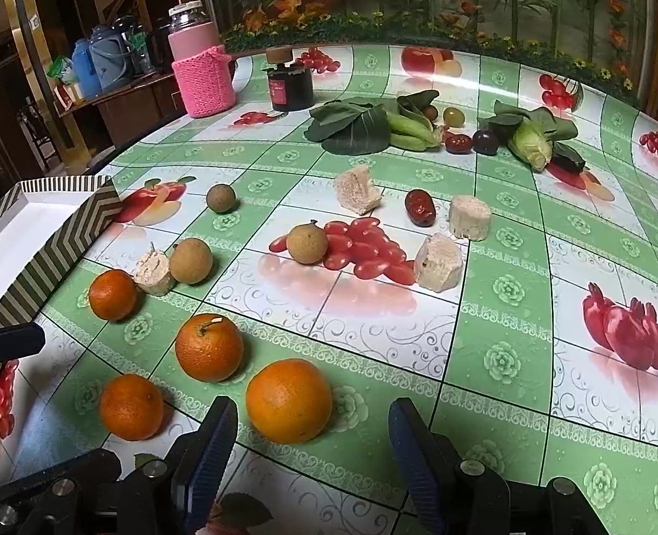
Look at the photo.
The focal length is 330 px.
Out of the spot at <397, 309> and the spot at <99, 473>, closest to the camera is the spot at <99, 473>.
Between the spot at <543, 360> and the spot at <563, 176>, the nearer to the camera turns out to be the spot at <543, 360>.
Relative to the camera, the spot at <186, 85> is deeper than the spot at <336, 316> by 23.1 centimeters.
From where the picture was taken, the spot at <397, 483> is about 10.7 centimeters away.
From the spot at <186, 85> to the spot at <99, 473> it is 48.2 centimeters.
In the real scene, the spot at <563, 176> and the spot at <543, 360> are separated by 23.9 centimeters, point to point.
